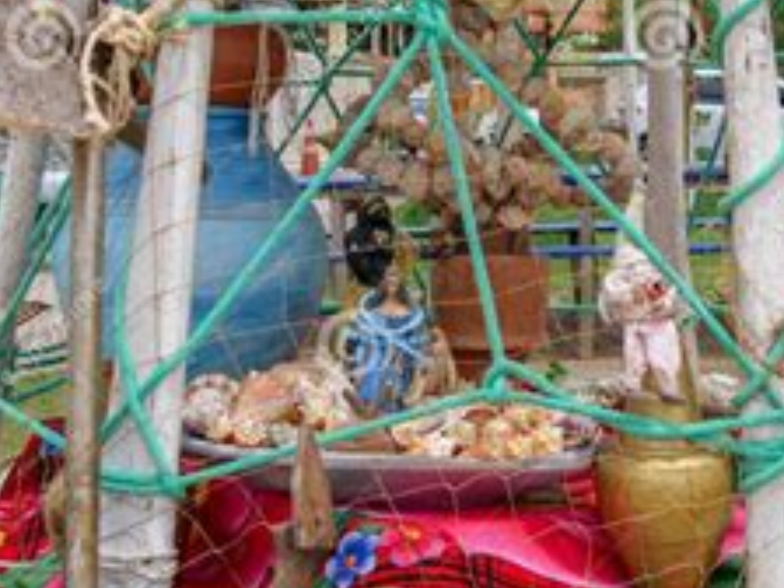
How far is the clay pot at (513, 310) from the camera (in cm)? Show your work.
Endpoints: (469, 256), (469, 378)
True span ≈ 29.4 cm
Apparent span = 378 - 256 = 122 px
Focal length ≈ 1470 px
Depth = focal length · true span / apparent span = 1470 · 29.4 / 122 = 354.2 cm
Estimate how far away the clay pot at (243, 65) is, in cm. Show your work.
Endpoints: (248, 23), (248, 108)
True span ≈ 19.9 cm
Apparent span = 108 - 23 = 85 px
Depth = focal length · true span / apparent span = 1470 · 19.9 / 85 = 344.2 cm
